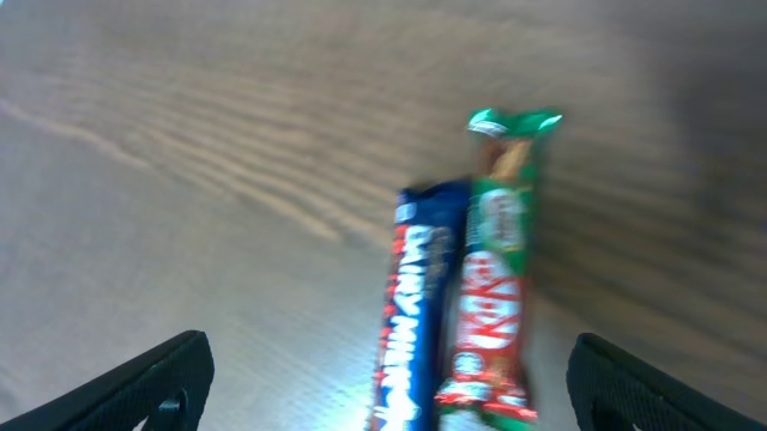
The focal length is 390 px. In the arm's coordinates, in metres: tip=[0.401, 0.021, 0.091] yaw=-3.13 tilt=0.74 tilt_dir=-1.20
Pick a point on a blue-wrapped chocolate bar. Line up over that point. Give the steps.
Blue-wrapped chocolate bar: pixel (415, 298)
Spot straight below the gripper: (439, 332)
Error right in the image ≈ -0.010 m
Error up in the image ≈ 0.015 m
Image right, in the arm's axes = (cos(yaw), sin(yaw)) = (cos(-3.13), sin(-3.13)) = (-1.000, -0.012)
Image up, in the arm's axes = (-sin(yaw), cos(yaw)) = (0.012, -1.000)
Move = error right × image right + error up × image up = -0.010 × (-1.000, -0.012) + 0.015 × (0.012, -1.000) = (0.010, -0.015) m
Goal = tip + move = (0.401, 0.021) + (0.010, -0.015) = (0.411, 0.006) m
Length of the move = √(0.010² + (-0.015)²) = 0.018 m
Lined up before the move (within 0.02 m)? 0.018 < 0.02, so yes
